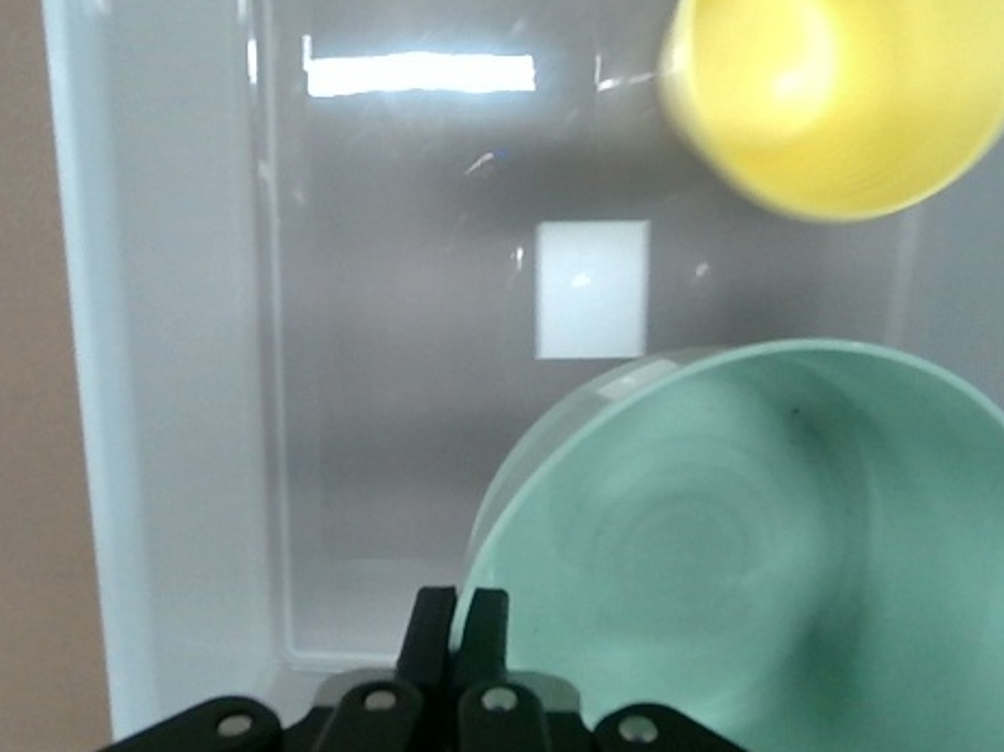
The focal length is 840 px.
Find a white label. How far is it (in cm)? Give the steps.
Position in the image: (591, 287)
Edge pixels: (592, 223), (592, 358)
Span in the image = 358 - 223 = 135 px
Actual span ≈ 4.6 cm
Depth = focal length * actual span / span in the image = 840 * 4.6 / 135 = 28.6 cm
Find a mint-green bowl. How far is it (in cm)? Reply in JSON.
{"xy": [809, 580], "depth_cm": 19.7}
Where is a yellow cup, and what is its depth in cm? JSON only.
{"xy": [852, 31], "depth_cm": 24.4}
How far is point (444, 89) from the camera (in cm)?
26.4
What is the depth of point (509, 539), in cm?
18.5
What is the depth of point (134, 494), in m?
0.233
